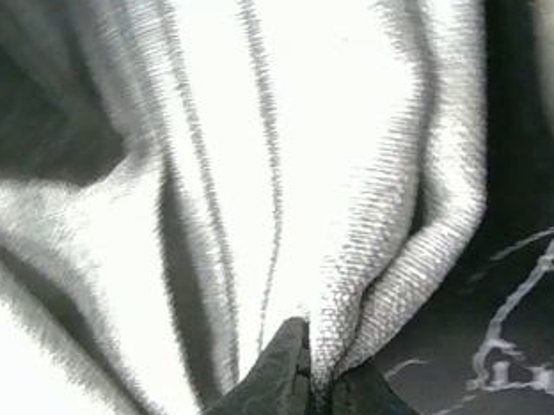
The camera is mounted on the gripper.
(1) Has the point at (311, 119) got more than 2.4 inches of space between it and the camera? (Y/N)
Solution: Y
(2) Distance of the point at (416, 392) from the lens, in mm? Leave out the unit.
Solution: 161
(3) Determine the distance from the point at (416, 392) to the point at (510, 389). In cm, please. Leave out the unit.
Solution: 2.1
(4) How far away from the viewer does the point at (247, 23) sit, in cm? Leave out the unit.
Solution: 14.7
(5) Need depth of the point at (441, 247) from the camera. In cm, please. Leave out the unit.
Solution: 13.3
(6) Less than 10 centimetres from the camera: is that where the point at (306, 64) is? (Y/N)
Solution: N
